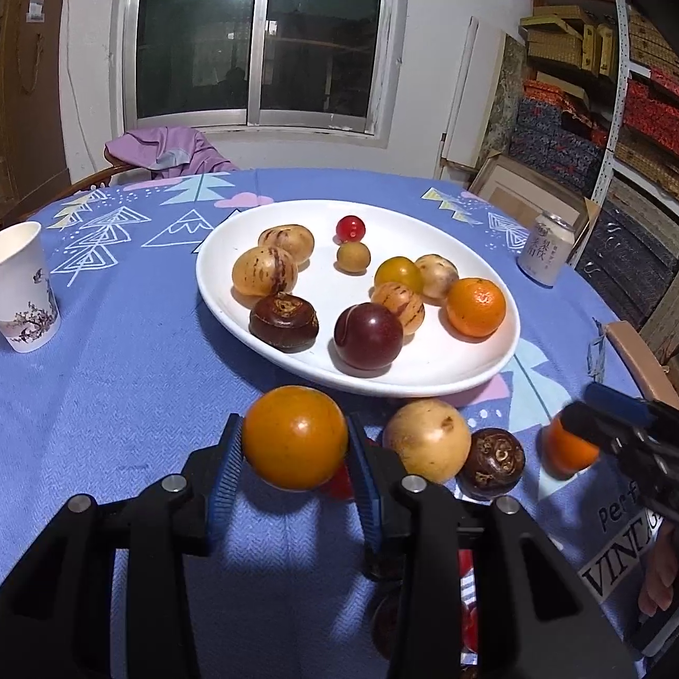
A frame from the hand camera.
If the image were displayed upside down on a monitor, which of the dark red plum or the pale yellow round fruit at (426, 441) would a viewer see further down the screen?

The dark red plum.

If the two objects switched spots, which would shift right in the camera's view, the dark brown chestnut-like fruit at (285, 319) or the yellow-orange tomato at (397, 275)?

The dark brown chestnut-like fruit.

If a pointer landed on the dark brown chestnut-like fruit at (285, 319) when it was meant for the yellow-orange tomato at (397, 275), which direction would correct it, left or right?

Right.

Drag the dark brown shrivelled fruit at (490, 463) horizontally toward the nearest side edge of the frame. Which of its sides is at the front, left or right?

Right.

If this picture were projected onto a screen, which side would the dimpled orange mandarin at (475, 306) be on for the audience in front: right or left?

Right.

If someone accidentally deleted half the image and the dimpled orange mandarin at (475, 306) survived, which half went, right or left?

Left.

